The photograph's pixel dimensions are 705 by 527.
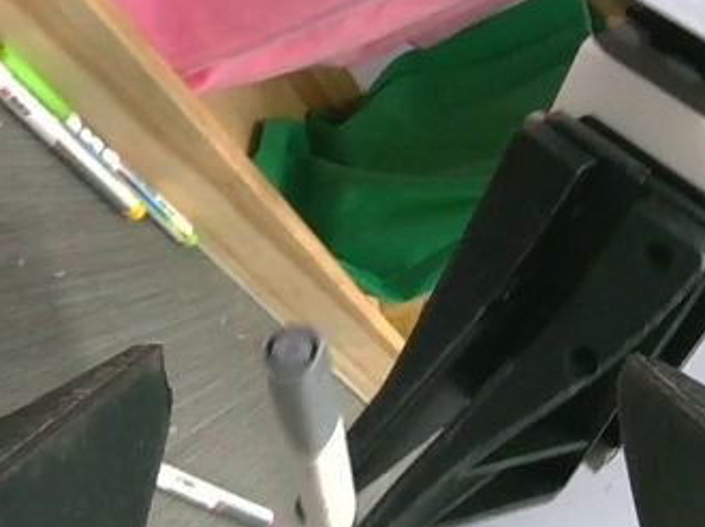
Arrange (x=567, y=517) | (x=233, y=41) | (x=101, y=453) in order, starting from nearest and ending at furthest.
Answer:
(x=101, y=453)
(x=233, y=41)
(x=567, y=517)

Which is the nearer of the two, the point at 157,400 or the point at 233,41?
the point at 157,400

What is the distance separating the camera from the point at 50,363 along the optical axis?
1.081 ft

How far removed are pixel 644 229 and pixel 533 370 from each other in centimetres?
4.5

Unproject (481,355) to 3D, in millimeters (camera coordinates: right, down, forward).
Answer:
(37, 26, 236)

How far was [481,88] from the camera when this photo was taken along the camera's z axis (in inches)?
24.34

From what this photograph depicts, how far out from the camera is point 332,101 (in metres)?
0.663

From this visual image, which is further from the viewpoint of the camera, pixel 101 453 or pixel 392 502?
pixel 392 502

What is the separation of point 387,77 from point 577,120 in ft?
1.473

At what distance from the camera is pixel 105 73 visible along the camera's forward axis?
1.192 feet

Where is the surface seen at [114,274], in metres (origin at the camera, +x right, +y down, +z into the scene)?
(-0.107, 0.005, 0.385)

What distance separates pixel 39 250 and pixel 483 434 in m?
0.212

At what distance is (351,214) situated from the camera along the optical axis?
1.766 ft

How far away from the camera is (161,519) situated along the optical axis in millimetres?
362

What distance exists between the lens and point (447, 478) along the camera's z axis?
21.5 cm

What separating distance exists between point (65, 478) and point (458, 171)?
0.425 m

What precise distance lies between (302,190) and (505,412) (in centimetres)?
37.1

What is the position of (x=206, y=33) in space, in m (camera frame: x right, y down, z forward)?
(-0.069, -0.110, 0.403)

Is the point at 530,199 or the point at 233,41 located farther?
the point at 233,41

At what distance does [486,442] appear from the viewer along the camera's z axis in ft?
0.696

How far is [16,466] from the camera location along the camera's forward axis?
93 millimetres

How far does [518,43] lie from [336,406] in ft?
1.769

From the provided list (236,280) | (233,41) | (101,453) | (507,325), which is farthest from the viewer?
(236,280)
